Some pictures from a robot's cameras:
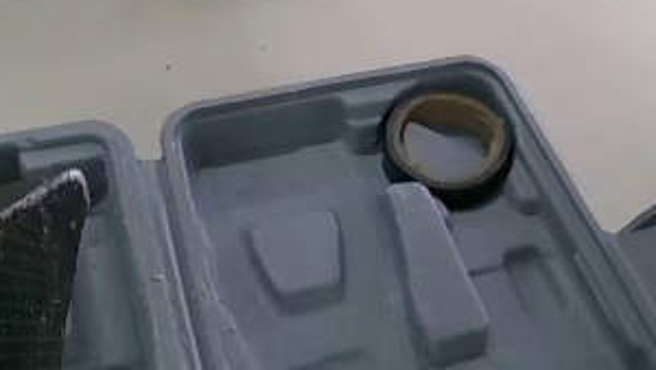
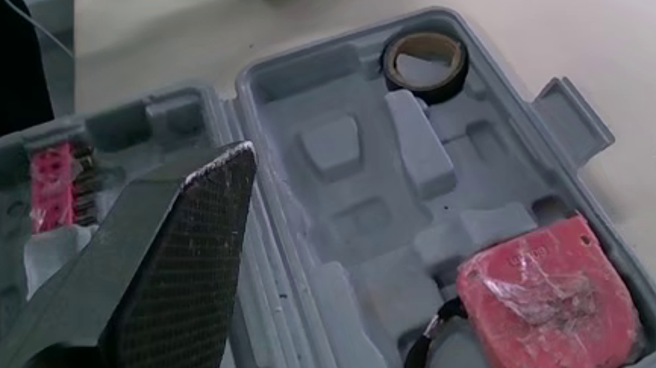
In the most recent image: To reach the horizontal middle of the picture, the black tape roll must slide left.
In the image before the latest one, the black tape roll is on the right.
